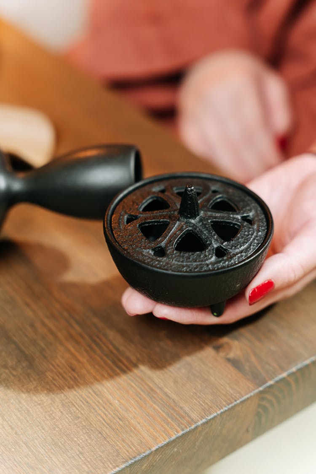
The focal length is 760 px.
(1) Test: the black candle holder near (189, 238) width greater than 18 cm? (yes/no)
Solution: No
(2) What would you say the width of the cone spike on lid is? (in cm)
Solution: I'd put it at 0.9 cm.
